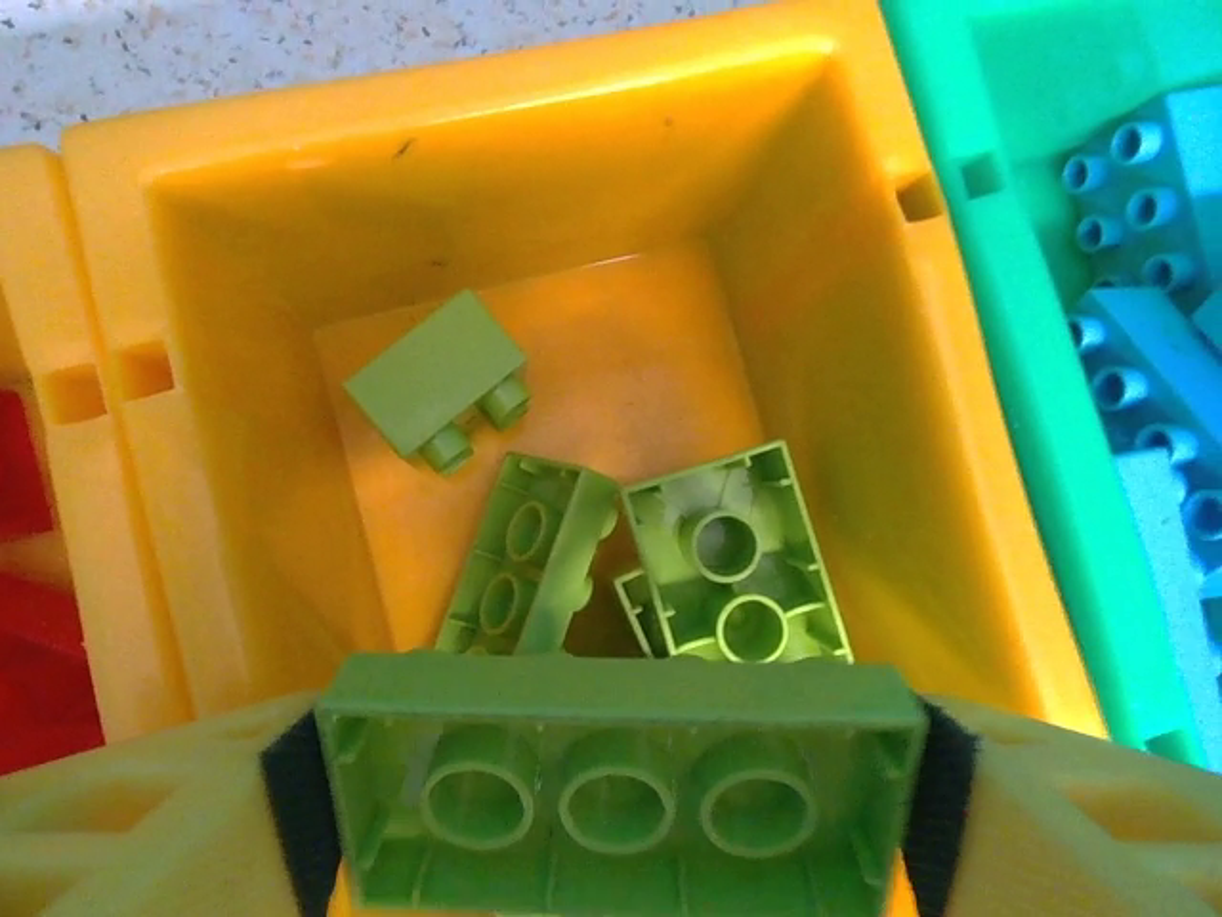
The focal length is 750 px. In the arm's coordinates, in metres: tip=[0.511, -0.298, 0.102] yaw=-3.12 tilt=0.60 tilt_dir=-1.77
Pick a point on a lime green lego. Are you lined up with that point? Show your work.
Lime green lego: at (617, 755)
Where the gripper would land, going straight down: (620, 730)
Gap right in the picture ~ -0.003 m
Gap up in the picture ~ 0.002 m
Picture right, in the arm's axes = (cos(yaw), sin(yaw)) = (cos(-3.12), sin(-3.12)) = (-1.000, -0.022)
Picture up, in the arm's axes = (-sin(yaw), cos(yaw)) = (0.022, -1.000)
Move = gap right * picture right + gap up * picture up = -0.003 * (-1.000, -0.022) + 0.002 * (0.022, -1.000) = (0.003, -0.002) m
New position = tip + move = (0.511, -0.298) + (0.003, -0.002) = (0.514, -0.300) m
Length of the move = sqrt(0.003**2 + (-0.002)**2) = 0.004 m
Lined up (within 0.02 m)? 0.004 < 0.02, so yes
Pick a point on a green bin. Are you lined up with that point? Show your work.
Green bin: at (957, 113)
Where the gripper would land, going straight down: (620, 730)
Gap right in the picture ~ 0.053 m
Gap up in the picture ~ 0.088 m
Picture right, in the arm's axes = (cos(yaw), sin(yaw)) = (cos(-3.12), sin(-3.12)) = (-1.000, -0.022)
Picture up, in the arm's axes = (-sin(yaw), cos(yaw)) = (0.022, -1.000)
Move = gap right * picture right + gap up * picture up = 0.053 * (-1.000, -0.022) + 0.088 * (0.022, -1.000) = (-0.051, -0.089) m
New position = tip + move = (0.511, -0.298) + (-0.051, -0.089) = (0.460, -0.387) m
Length of the move = sqrt((-0.051)**2 + (-0.089)**2) = 0.103 m
Lined up (within 0.02 m)? 0.103 >= 0.02, so no
